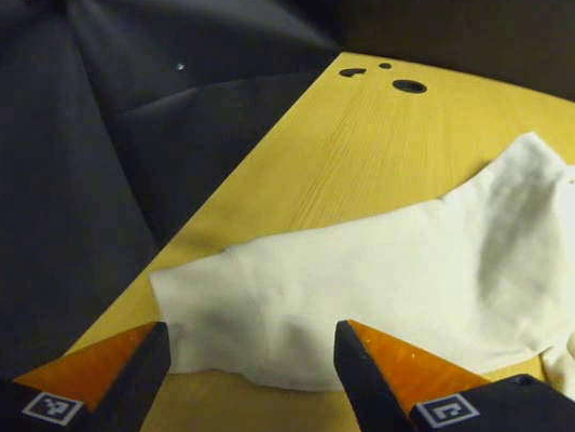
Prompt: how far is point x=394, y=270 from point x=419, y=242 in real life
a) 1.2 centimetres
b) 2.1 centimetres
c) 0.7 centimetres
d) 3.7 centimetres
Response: d

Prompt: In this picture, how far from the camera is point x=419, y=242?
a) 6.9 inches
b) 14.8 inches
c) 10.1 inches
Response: c

